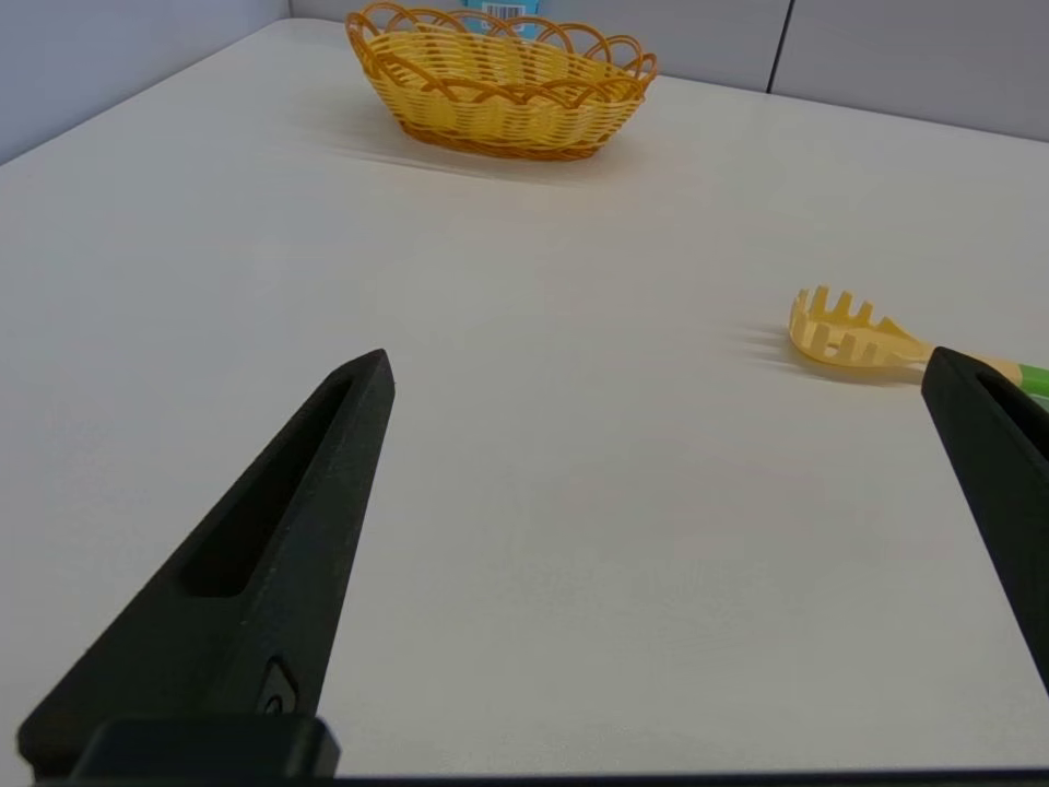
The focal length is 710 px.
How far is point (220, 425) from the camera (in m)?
0.23
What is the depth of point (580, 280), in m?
0.33
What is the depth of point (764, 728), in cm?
17.7
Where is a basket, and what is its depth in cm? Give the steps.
Location: (499, 94)
Opposite edges: (362, 68), (641, 101)
Size in the image = sqrt((641 - 362)**2 + (101 - 68)**2) = 281 px
Real size ~ 15.8 cm
Distance = focal length * real size / size in the image = 710 * 15.8 / 281 = 39.9 cm
